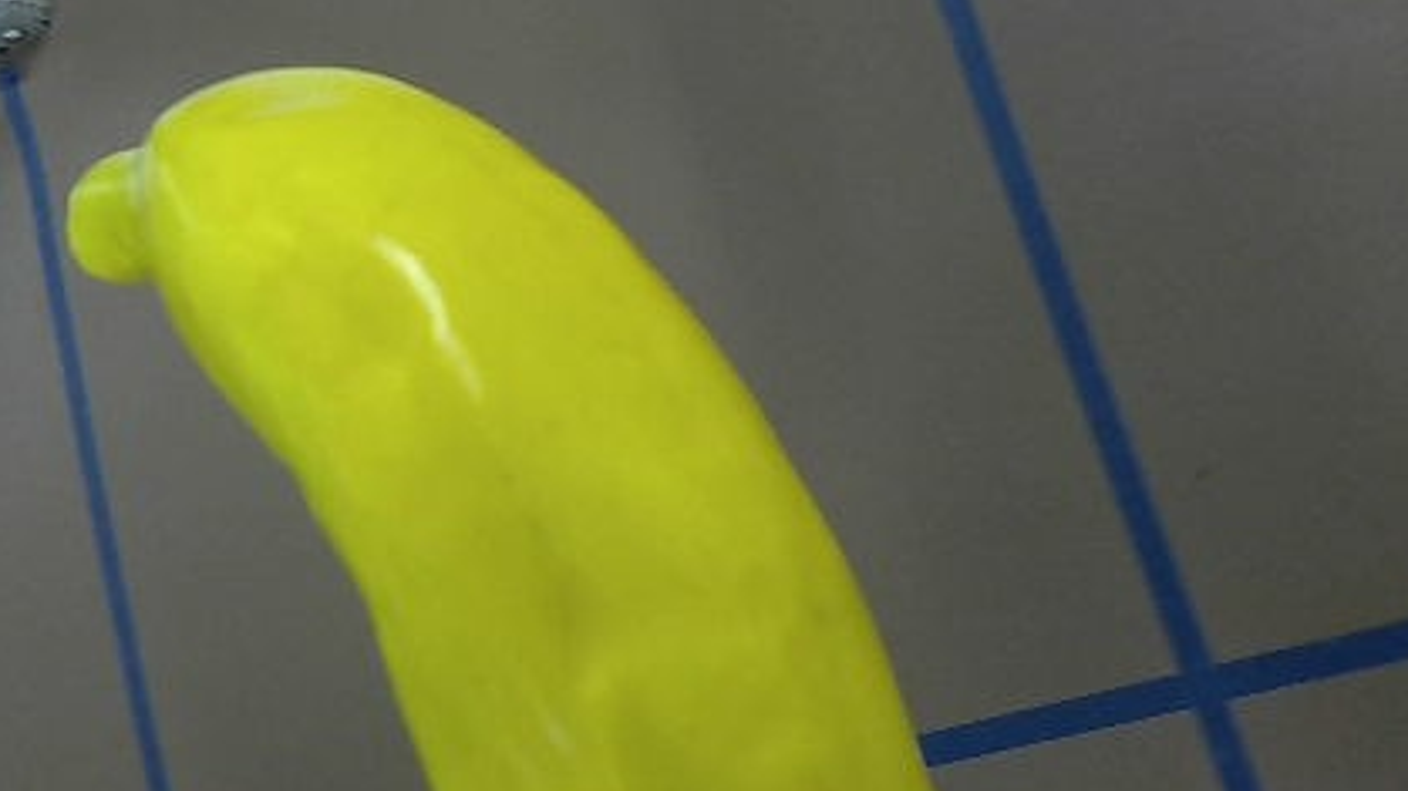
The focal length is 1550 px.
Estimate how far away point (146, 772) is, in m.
0.612
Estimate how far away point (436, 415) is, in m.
0.129
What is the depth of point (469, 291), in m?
0.134
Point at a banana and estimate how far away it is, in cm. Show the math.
Pixel: (641, 674)
Edge pixels: (389, 668), (776, 443)
Apparent size = √((776 − 389)² + (668 − 443)²) = 448 px
Actual size ≈ 3.9 cm
Depth = focal length × actual size / apparent size = 1550 × 3.9 / 448 = 13.5 cm
